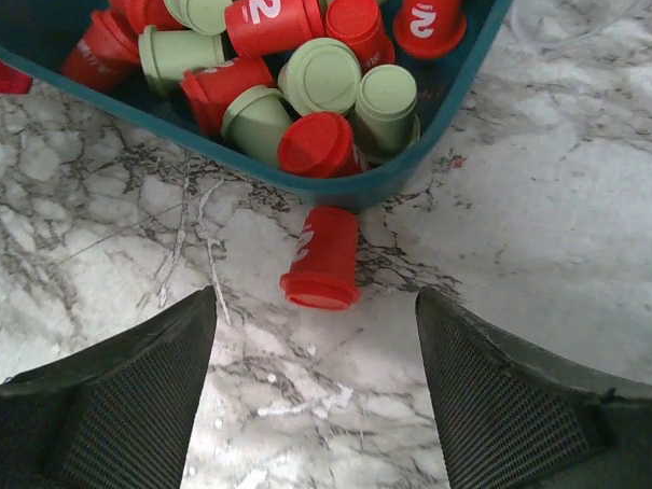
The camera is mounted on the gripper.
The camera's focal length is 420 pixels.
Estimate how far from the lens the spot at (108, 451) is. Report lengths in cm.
7.6 centimetres.
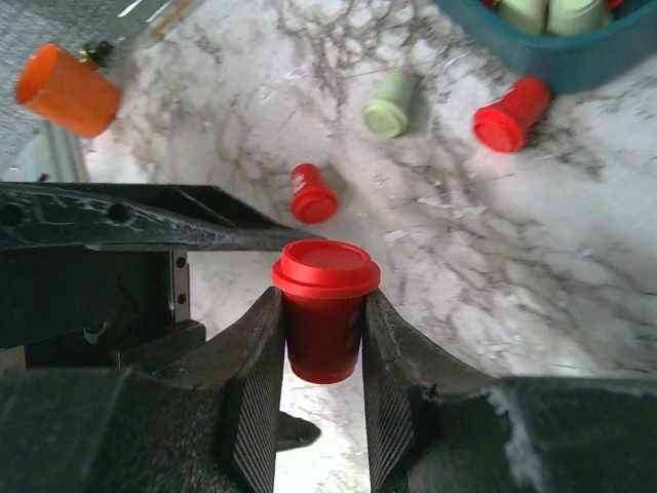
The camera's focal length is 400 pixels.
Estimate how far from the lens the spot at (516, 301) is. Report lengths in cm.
24.4 centimetres.
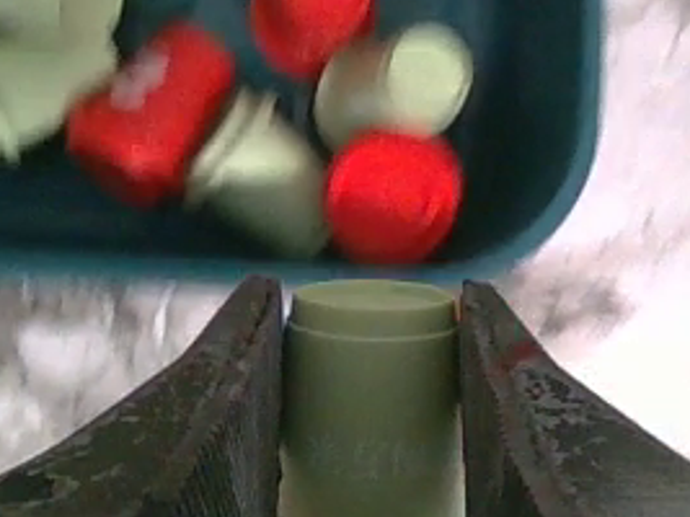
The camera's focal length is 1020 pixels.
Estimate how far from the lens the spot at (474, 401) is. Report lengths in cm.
11.6 centimetres.
